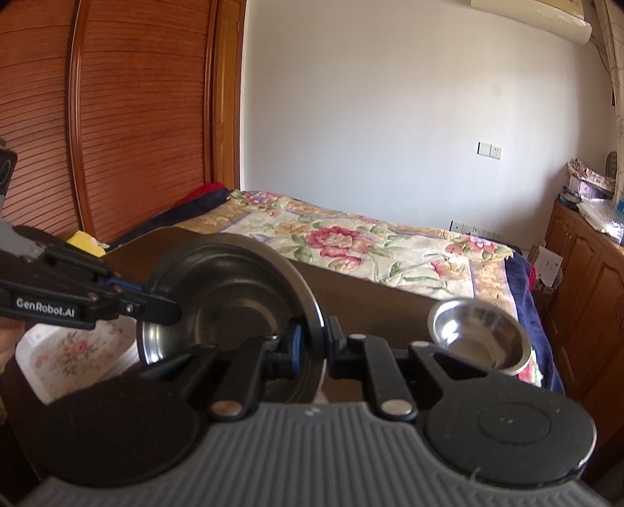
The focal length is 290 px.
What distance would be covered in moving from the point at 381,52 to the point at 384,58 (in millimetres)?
49

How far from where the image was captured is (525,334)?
261 mm

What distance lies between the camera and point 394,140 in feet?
5.938

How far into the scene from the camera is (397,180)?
1.919m

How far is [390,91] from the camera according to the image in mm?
1669

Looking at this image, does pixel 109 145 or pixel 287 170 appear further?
pixel 287 170

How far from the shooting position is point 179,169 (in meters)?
1.153

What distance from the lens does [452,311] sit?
312 mm

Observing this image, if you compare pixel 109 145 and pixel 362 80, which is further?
pixel 362 80

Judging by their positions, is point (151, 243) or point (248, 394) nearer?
point (248, 394)

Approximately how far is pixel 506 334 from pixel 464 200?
5.809 feet

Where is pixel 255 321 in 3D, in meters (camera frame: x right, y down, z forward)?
(-0.035, 0.037, 0.165)

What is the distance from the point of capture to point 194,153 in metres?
1.215

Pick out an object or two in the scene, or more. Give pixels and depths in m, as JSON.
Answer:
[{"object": "smaller steel bowl", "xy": [477, 336], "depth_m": 0.306}, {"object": "plain white wall", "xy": [390, 117], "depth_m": 1.748}]

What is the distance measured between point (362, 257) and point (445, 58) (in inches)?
59.70

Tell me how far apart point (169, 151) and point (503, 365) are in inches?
51.04

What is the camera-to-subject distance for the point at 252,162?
2.319 metres

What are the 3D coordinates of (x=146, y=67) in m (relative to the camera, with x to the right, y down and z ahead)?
(-0.651, -0.738, 0.796)
